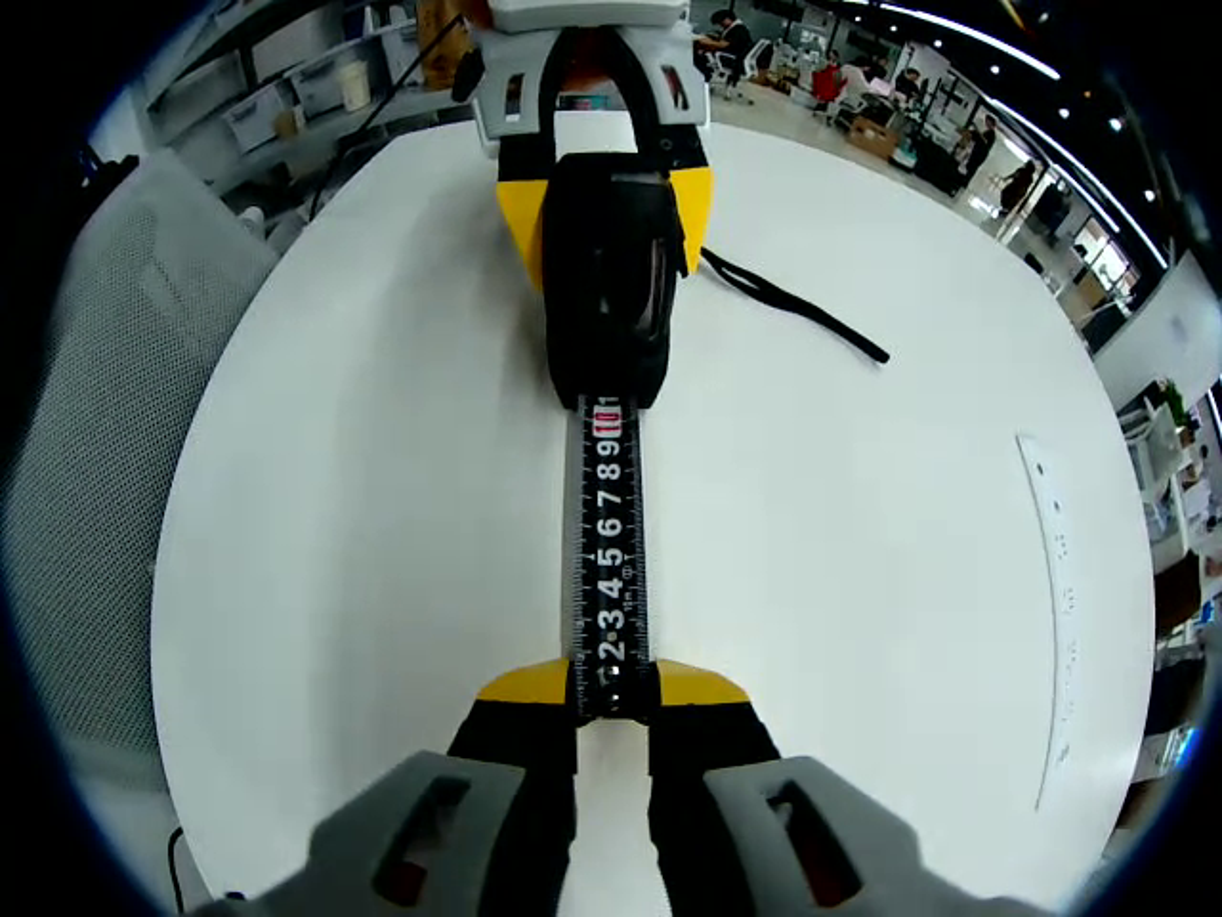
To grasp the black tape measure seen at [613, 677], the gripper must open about 22 millimetres.
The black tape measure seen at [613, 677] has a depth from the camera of 110 millimetres.
